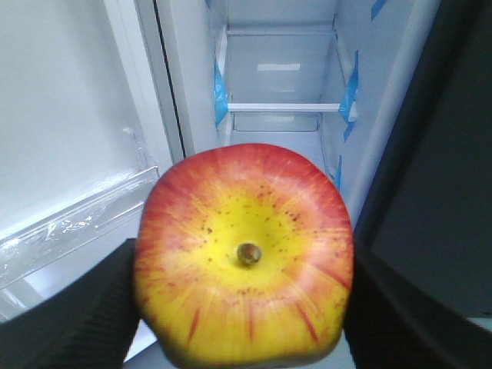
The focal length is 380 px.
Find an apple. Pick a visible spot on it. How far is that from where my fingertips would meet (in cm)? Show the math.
Where the fingertips would meet: pixel (245, 266), depth: about 12.0 cm
Apple: pixel (244, 254), depth: about 9.4 cm
Forward = object depth - fingertip depth = 9.4 - 12.0 = -2.6 cm
Right of the fingertips: about 0.0 cm
Down from the fingertips: about -1.0 cm
Straight-line distance = sqrt(forward^2 + right^2 + down^2) = sqrt((-2.6)^2 + 0.0^2 + (-1.0)^2) = 2.8 cm
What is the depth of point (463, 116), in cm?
53.2
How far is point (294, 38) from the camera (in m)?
1.01
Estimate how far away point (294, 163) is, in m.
0.11
